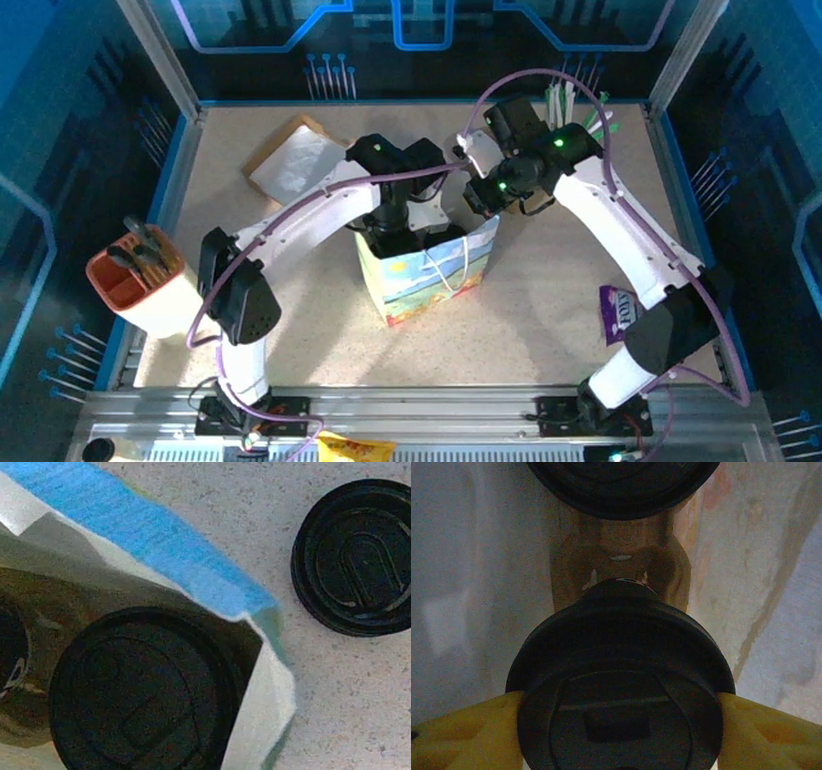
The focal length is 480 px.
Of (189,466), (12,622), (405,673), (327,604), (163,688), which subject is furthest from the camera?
(189,466)

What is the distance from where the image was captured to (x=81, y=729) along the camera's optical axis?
201 mm

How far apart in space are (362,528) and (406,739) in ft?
0.447

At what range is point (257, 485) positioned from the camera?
326 mm

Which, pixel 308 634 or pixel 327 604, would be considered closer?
pixel 327 604

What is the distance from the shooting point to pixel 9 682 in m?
0.249

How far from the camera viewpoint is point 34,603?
0.291 m

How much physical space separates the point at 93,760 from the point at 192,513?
19.0 centimetres

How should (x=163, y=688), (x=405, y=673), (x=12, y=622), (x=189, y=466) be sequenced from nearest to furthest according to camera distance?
1. (x=163, y=688)
2. (x=12, y=622)
3. (x=405, y=673)
4. (x=189, y=466)

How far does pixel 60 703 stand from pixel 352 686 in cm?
18.8

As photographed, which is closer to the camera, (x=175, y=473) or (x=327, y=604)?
(x=327, y=604)

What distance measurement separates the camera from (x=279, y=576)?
31.9 centimetres

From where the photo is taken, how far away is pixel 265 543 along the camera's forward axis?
32.2 centimetres

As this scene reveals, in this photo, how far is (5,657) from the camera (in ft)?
0.776

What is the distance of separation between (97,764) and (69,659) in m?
0.047

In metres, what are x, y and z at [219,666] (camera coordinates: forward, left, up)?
(0.200, -0.006, -0.021)

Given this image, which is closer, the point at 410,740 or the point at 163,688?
the point at 163,688

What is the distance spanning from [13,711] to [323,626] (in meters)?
0.202

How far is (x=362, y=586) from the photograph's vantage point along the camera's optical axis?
28.7 centimetres

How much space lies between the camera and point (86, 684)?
0.664ft

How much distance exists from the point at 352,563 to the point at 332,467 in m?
0.075

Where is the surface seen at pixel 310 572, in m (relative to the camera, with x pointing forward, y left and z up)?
(0.280, -0.062, 0.025)

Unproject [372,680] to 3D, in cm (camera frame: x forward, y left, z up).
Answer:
(30.5, -10.8, -4.2)
